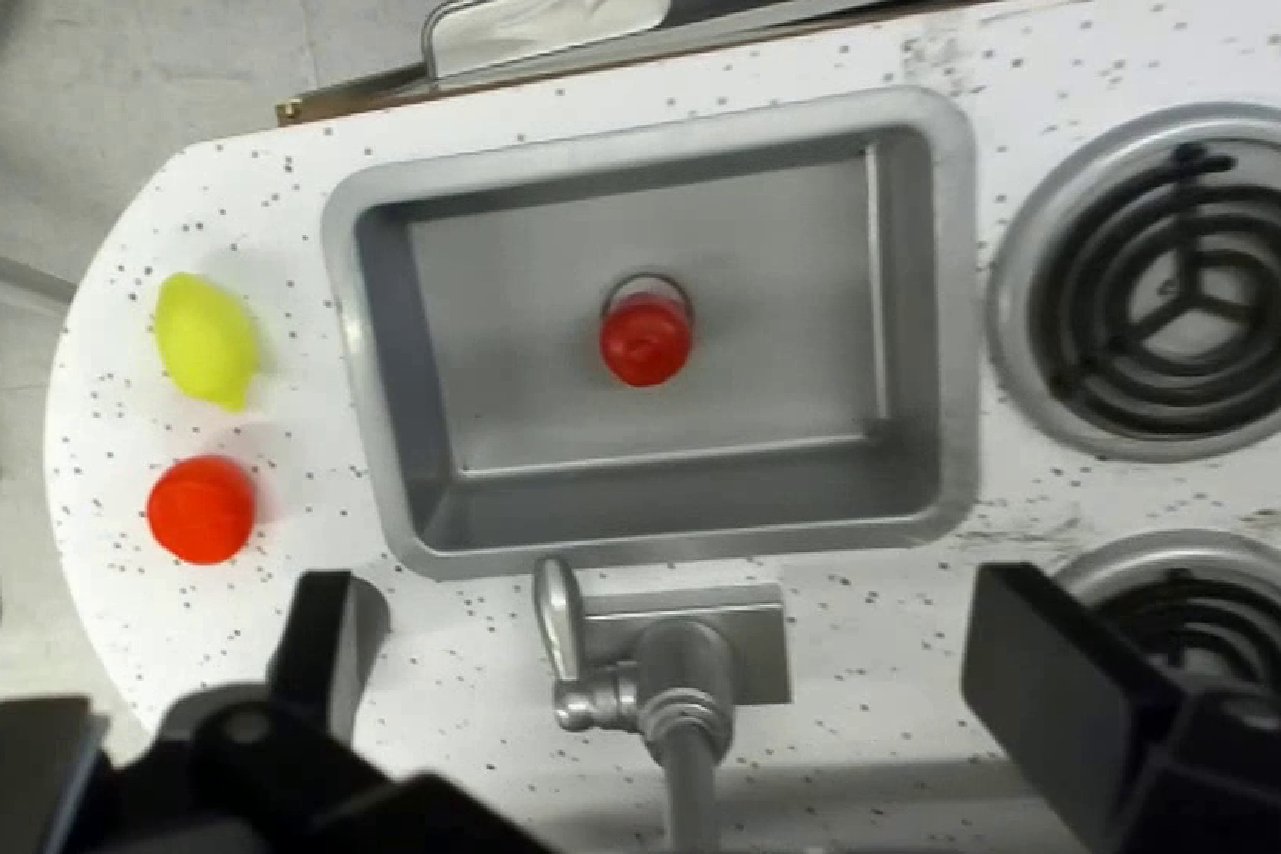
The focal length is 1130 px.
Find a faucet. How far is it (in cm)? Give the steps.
Position in the image: (656, 693)
Edges: (601, 727), (712, 626)
Apparent size = √((712 - 601)² + (727 - 626)²) = 150 px
True size ≈ 6.3 cm
Distance from the camera = focal length · true size / apparent size = 1130 · 6.3 / 150 = 47.5 cm
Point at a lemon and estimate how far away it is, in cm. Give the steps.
Position in the image: (203, 327)
Edges: (153, 321), (258, 359)
Apparent size = √((258 - 153)² + (359 - 321)²) = 112 px
True size ≈ 4.4 cm
Distance from the camera = focal length · true size / apparent size = 1130 · 4.4 / 112 = 44.4 cm
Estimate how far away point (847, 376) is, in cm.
51.3
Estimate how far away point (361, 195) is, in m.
0.449
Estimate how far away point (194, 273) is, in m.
0.474
